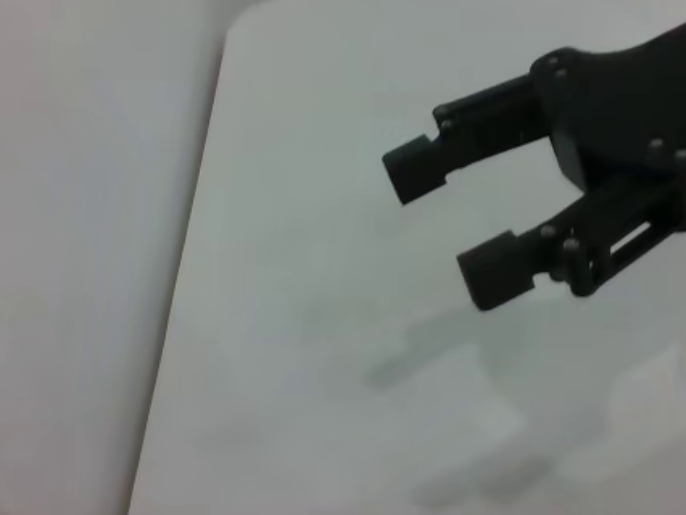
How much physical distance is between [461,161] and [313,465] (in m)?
0.165

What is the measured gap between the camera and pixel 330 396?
0.438 metres

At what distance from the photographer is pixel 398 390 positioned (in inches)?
16.71

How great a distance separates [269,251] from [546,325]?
0.163m

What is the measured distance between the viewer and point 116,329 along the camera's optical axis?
518 mm

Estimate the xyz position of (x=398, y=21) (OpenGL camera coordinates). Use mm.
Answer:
(34, 143, -594)

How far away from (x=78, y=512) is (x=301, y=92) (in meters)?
0.271

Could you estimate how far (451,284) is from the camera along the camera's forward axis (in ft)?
1.475

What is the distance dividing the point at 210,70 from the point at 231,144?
0.094 m

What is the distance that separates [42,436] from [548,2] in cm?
34.8

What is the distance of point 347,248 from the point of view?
491 millimetres

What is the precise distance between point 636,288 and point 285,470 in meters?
0.167

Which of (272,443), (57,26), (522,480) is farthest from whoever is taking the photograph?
(57,26)

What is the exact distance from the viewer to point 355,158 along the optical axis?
531 millimetres

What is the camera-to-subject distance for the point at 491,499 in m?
0.374

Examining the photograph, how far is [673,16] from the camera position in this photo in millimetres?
494

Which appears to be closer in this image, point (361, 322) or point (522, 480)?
point (522, 480)

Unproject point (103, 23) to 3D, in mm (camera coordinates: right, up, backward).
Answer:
(-132, 130, -547)

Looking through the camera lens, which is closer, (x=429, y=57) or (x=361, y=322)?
(x=361, y=322)

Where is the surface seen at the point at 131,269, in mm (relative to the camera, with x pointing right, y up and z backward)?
(-116, -7, -538)

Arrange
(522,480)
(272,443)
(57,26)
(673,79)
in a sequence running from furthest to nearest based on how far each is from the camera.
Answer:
1. (57,26)
2. (272,443)
3. (522,480)
4. (673,79)

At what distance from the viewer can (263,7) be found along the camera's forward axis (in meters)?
0.673

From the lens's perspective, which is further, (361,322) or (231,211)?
(231,211)
